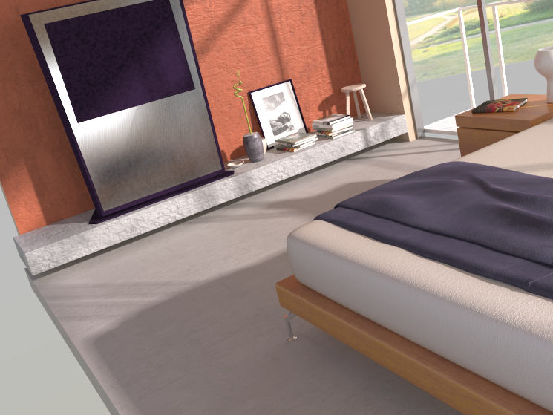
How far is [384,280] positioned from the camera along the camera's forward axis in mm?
2391

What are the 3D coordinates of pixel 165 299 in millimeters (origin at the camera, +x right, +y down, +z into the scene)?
(-677, 563, 4062)

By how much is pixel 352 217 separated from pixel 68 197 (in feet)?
10.3

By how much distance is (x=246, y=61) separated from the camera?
5.93 m

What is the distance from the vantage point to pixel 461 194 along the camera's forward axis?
9.38 ft

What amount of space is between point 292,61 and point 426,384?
437 cm

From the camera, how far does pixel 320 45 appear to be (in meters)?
6.27

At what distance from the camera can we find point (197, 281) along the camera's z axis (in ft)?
13.8

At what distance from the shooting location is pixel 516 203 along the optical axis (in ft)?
8.55

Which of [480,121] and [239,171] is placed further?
[239,171]

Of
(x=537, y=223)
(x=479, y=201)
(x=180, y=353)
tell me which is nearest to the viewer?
(x=537, y=223)

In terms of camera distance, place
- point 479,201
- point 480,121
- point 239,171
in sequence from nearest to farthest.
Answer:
point 479,201, point 480,121, point 239,171

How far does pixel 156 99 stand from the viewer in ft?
16.8

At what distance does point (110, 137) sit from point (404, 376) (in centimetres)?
332

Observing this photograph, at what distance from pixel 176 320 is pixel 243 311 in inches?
15.9

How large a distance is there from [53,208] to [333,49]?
2990 mm

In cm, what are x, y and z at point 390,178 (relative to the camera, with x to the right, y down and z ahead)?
(93, -23, 531)

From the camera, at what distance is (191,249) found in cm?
482

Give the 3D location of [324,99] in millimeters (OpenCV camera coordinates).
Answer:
(464, -1051, 6394)

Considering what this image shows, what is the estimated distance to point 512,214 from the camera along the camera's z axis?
8.12ft

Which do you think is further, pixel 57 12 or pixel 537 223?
pixel 57 12

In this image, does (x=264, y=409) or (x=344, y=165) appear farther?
(x=344, y=165)

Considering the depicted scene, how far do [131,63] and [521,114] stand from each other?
284 centimetres
